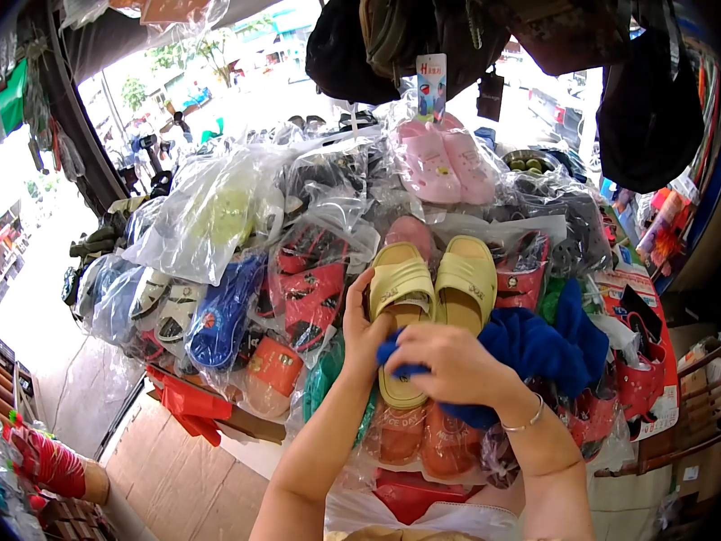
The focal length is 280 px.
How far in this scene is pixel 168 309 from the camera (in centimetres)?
46.6

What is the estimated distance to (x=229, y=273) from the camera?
468 mm

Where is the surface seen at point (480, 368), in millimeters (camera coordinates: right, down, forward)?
(117, 94, 239)

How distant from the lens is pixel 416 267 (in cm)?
39.1

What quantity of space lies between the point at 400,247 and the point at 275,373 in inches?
11.30

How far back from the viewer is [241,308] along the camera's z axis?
446 millimetres

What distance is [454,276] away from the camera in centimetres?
36.8

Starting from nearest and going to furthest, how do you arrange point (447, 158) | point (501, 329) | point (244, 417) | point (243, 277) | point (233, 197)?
point (501, 329)
point (243, 277)
point (447, 158)
point (233, 197)
point (244, 417)

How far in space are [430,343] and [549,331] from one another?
19.0 cm

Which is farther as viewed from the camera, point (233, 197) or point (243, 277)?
point (233, 197)

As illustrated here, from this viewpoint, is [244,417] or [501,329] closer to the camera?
[501,329]

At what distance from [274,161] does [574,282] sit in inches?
24.97

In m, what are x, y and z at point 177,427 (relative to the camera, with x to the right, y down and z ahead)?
(-0.940, 0.810, 1.025)

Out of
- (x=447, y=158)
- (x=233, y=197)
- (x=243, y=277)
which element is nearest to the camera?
(x=243, y=277)

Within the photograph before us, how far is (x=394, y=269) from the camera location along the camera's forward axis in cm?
39.5

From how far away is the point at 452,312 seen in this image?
40.4 centimetres

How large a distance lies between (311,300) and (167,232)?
41.9 cm

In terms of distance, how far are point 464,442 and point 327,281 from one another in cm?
32.8

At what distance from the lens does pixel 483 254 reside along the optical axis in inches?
15.82

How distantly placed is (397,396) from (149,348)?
557 millimetres

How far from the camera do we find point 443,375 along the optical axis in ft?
0.810

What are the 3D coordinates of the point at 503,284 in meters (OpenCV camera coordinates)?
(0.225, 0.022, 0.394)
